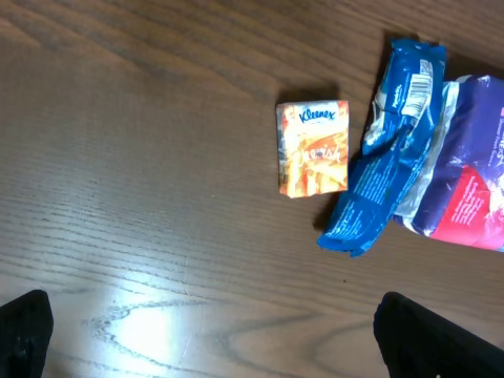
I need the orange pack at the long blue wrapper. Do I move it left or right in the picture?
Right
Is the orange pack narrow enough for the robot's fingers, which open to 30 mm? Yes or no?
No
